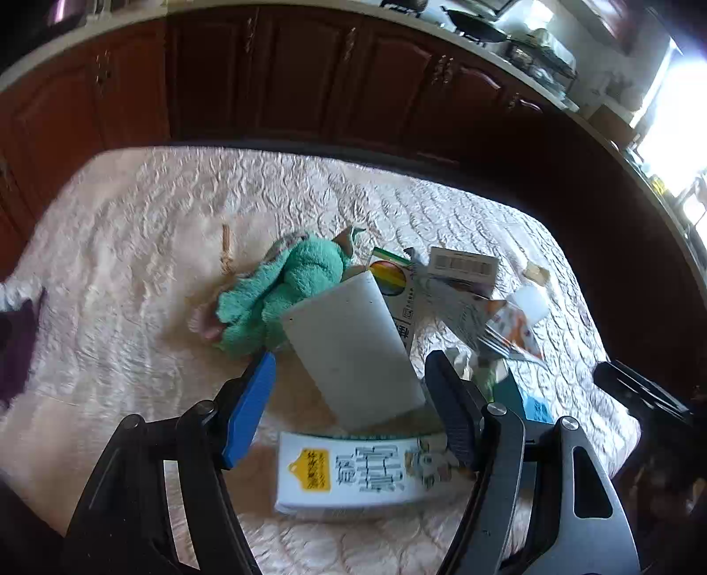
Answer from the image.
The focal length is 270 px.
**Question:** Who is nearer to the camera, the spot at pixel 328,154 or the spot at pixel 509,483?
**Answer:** The spot at pixel 509,483

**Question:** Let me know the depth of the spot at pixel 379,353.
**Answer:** About 14.1 cm

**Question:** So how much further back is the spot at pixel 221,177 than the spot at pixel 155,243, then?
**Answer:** About 6.3 cm

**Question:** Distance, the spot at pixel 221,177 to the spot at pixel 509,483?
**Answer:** About 34.1 cm

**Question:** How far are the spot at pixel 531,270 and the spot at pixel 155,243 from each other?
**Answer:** About 45.6 cm

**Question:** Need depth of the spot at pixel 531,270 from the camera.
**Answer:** About 32.0 cm

